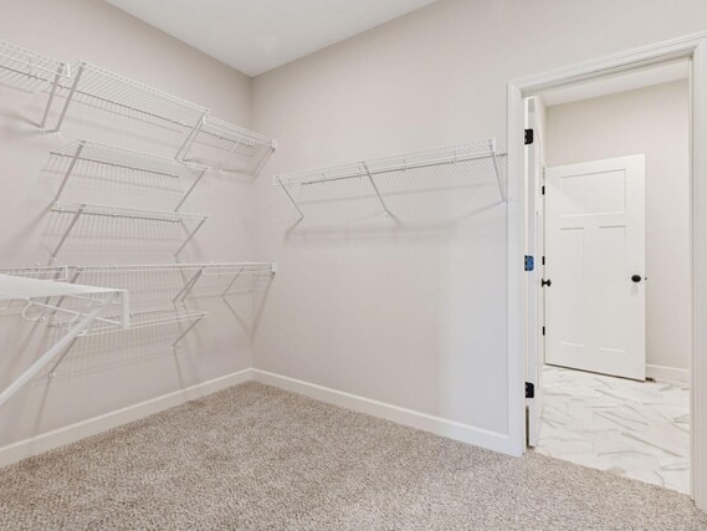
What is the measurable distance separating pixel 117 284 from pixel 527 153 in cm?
242

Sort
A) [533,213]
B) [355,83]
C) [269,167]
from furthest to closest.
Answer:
[269,167]
[355,83]
[533,213]

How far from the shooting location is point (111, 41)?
2270 millimetres

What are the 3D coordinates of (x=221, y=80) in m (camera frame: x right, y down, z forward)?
(-0.97, -1.37, 2.92)

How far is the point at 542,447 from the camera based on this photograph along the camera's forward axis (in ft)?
7.15

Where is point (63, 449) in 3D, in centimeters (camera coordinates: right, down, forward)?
(-151, 96, 204)

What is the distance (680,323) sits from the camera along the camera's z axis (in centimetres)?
330

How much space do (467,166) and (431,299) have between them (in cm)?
77

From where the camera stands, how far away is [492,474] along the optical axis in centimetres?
188

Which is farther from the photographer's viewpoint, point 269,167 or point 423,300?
point 269,167

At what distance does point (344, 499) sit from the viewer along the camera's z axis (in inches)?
65.6

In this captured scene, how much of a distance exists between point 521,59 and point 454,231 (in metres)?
0.92

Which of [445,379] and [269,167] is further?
[269,167]

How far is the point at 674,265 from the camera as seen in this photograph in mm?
3315

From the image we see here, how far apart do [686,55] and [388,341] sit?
6.43 feet

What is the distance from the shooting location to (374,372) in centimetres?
256

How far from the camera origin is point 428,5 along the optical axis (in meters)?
2.31

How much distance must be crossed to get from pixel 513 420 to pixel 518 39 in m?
1.94

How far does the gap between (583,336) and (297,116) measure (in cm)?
308

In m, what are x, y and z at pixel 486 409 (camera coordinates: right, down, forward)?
(0.71, 0.77, 2.14)

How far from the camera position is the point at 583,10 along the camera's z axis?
1868 millimetres

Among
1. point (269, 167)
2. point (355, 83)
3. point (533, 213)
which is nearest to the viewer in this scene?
point (533, 213)
